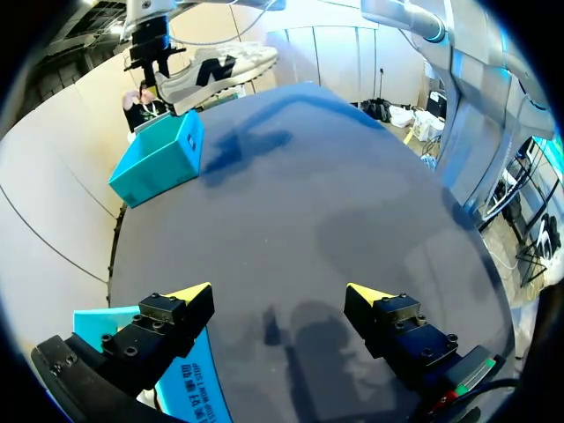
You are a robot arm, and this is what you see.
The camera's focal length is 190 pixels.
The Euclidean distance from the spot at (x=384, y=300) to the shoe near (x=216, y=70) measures 44 cm.
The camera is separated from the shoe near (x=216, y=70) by 28 cm.
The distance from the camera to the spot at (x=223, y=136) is 65 cm.
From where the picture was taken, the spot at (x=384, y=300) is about 7 cm away.
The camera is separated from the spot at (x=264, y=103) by 78 cm.
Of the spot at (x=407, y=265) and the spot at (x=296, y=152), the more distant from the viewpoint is the spot at (x=296, y=152).
